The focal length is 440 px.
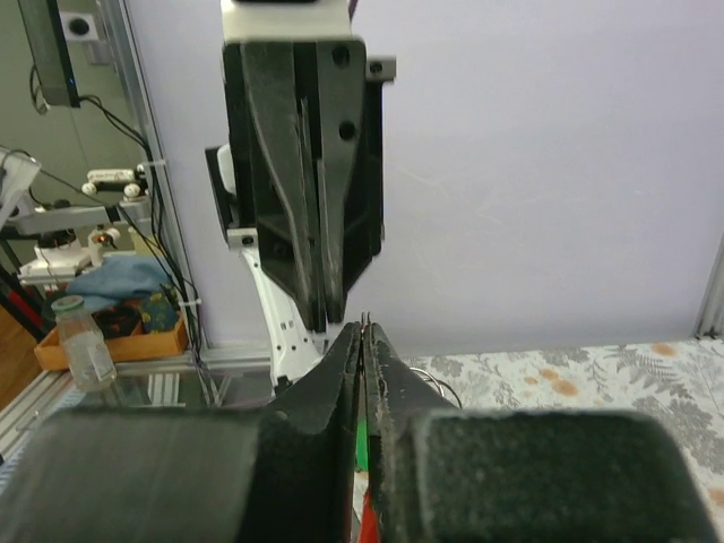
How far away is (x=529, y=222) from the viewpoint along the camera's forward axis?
798mm

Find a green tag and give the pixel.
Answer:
(360, 441)

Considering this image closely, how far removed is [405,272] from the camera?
0.836 meters

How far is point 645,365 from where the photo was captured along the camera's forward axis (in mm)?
768

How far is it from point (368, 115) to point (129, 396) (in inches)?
31.00

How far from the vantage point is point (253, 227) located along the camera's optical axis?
0.220 m

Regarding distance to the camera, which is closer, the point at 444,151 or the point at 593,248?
the point at 444,151

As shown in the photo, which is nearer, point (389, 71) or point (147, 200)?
point (389, 71)

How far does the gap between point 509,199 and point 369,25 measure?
1.202 feet

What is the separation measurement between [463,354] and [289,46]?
0.724 meters

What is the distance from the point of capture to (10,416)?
28.95 inches

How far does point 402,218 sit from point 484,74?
267 millimetres

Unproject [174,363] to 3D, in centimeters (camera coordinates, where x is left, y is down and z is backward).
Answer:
(36.8, 16.8, -84.9)

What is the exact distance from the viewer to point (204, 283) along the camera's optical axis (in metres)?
0.836

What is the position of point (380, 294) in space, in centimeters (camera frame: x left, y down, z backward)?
(-2.8, 3.5, -86.0)

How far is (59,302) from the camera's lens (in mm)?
735

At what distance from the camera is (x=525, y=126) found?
2.385 feet

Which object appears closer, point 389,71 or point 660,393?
point 389,71
